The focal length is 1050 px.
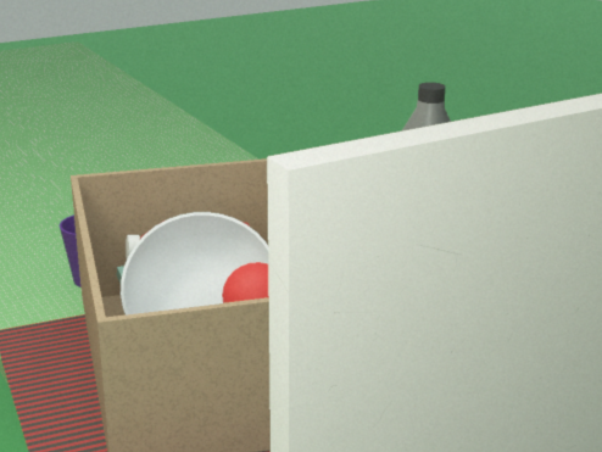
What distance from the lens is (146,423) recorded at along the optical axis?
1.011 meters

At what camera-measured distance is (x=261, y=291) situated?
1056 mm

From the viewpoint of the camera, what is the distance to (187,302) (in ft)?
3.855

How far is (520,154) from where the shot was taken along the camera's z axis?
545 millimetres

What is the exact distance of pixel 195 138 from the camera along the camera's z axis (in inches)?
76.58

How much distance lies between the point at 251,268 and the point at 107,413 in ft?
0.669

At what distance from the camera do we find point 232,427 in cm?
103.8

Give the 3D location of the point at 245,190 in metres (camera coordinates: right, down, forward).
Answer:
(-0.071, -0.045, 1.350)

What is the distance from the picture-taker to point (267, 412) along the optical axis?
41.04 inches

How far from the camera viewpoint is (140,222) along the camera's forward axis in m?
1.330

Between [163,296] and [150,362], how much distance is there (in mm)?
196

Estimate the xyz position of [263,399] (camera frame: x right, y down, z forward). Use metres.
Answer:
(-0.037, 0.171, 1.035)

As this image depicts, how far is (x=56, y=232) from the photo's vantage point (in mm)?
1557

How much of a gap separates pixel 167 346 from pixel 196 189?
383mm

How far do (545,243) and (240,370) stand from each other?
19.48 inches

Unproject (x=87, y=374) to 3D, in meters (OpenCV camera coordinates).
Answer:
(-0.242, 0.168, 1.192)
